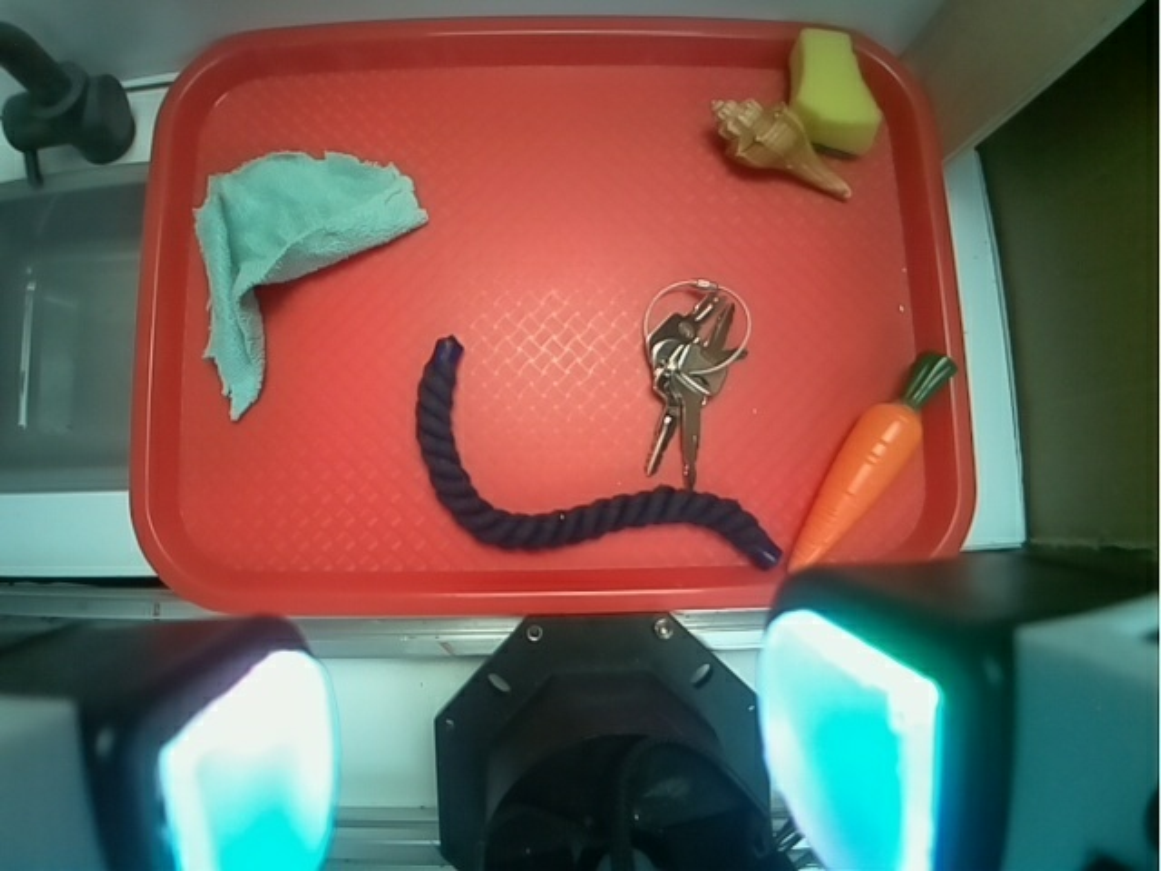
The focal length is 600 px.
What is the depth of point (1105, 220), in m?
0.25
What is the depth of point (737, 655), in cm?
29.3
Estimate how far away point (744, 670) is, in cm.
29.1
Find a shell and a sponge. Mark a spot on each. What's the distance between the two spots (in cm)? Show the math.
Shell: pixel (775, 140), depth ~ 29.2 cm
Sponge: pixel (833, 88), depth ~ 29.2 cm
Difference in the image plane ~ 4.4 cm
Depth difference = 29.2 - 29.2 = 0.0 cm
Straight-line distance = sqrt(difference in the image plane**2 + depth difference**2) = sqrt(4.4**2 + 0.0**2) = 4.4 cm
